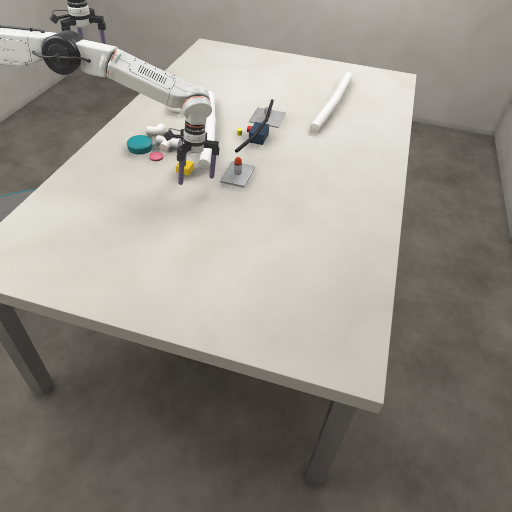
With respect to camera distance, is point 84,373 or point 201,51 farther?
point 201,51

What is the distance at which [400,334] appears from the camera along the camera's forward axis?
2043 mm

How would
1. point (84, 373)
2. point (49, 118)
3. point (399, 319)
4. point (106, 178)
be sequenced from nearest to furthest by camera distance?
point (106, 178) → point (84, 373) → point (399, 319) → point (49, 118)

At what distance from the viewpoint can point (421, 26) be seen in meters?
3.01

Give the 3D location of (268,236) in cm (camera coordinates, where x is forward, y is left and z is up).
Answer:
(140.0, -3.9, 6.1)

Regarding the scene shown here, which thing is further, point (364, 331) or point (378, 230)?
point (378, 230)

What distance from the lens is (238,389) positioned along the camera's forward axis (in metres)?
1.81

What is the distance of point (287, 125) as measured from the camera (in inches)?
74.33

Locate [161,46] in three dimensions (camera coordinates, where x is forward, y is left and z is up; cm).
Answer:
(363.2, 76.5, 169.6)

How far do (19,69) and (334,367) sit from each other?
3.25 m

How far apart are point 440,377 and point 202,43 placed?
207.8 cm

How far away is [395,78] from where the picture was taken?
2273 mm

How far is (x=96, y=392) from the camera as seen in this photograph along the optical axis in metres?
1.77

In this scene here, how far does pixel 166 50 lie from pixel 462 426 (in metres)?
3.37

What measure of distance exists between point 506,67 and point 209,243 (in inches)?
108.86

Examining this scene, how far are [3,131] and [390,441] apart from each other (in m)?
3.05

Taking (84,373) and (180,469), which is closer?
(180,469)

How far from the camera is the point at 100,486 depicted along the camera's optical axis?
1.53 m

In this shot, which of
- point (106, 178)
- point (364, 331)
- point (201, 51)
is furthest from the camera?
point (201, 51)

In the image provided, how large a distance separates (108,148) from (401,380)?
4.931 ft

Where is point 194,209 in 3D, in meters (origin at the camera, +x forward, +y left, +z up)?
(1.474, 0.202, 0.153)

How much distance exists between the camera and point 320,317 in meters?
1.19

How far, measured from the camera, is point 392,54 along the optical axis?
10.423ft
